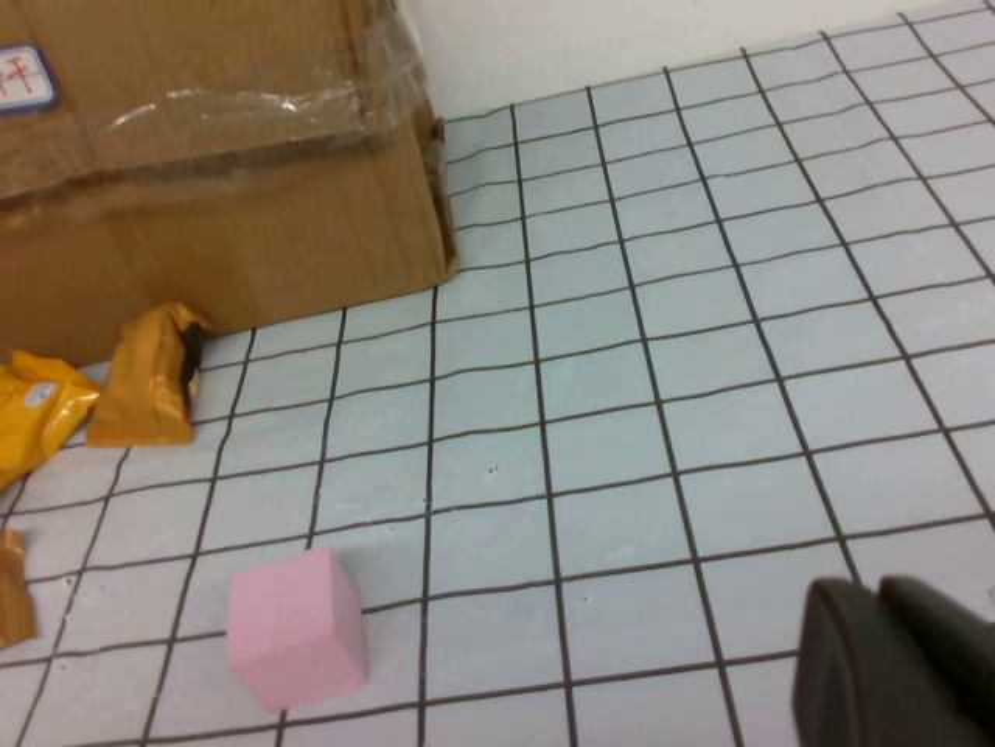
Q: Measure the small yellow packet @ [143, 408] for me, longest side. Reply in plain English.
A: Lengthwise, the small yellow packet @ [143, 408] comes in at around 2.6 inches.
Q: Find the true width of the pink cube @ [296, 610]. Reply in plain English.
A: A grasp on the pink cube @ [296, 610] requires a jaw opening of about 2.1 inches.
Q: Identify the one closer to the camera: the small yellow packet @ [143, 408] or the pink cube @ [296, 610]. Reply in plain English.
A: Of the small yellow packet @ [143, 408] and the pink cube @ [296, 610], the shallower in depth is the pink cube.
